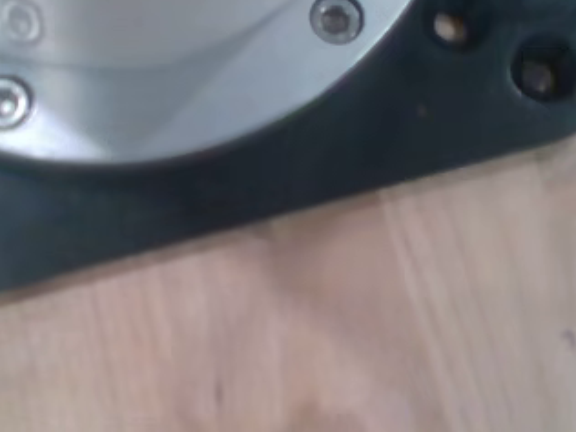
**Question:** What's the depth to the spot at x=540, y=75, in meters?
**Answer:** The depth is 0.193 meters.

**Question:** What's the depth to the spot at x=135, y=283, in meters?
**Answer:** The depth is 0.187 meters.

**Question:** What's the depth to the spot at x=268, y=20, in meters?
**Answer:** The depth is 0.141 meters.

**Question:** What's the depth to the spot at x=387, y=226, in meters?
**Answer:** The depth is 0.190 meters.

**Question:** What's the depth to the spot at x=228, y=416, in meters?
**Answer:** The depth is 0.186 meters.

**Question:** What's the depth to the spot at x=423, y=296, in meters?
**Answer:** The depth is 0.189 meters.

